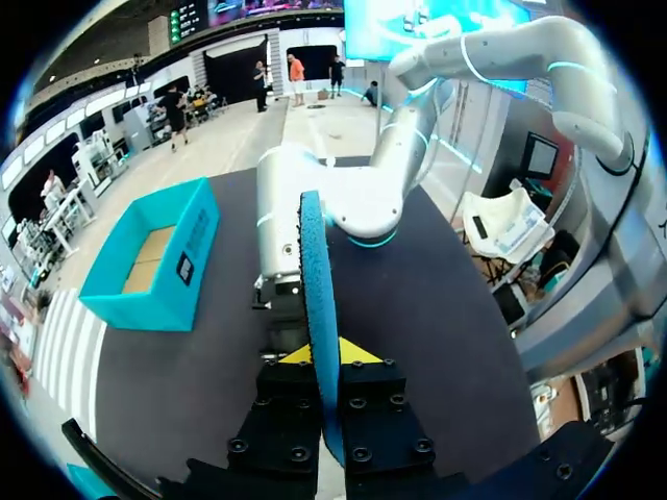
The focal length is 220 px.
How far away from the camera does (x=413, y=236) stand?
0.521 m

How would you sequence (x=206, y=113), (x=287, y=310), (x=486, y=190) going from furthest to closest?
(x=206, y=113)
(x=486, y=190)
(x=287, y=310)

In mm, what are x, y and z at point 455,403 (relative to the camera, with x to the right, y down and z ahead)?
(210, 251, 265)

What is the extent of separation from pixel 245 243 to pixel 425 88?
564mm

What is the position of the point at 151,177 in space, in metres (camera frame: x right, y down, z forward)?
(-3.209, -1.384, 2.770)

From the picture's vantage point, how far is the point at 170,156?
334.2 centimetres

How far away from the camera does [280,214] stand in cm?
26.5

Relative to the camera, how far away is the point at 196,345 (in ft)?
1.117

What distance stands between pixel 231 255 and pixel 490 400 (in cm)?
63.4

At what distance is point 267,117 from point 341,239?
17.444 feet

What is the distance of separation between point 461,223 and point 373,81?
4894 millimetres

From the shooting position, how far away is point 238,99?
18.087ft

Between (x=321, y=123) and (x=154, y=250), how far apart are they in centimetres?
404.6

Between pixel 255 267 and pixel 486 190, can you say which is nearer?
pixel 255 267

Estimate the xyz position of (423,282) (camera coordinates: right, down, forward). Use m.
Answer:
(0.193, 0.058, 0.433)

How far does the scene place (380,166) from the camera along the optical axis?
339 millimetres

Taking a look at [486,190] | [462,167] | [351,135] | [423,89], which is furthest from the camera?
[351,135]

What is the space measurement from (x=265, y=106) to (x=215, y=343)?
6.626 m

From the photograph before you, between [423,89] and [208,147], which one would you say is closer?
[423,89]

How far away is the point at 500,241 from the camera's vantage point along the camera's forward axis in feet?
3.495

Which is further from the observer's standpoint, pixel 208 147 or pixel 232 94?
pixel 232 94

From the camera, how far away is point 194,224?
0.425 m

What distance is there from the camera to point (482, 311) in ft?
1.236
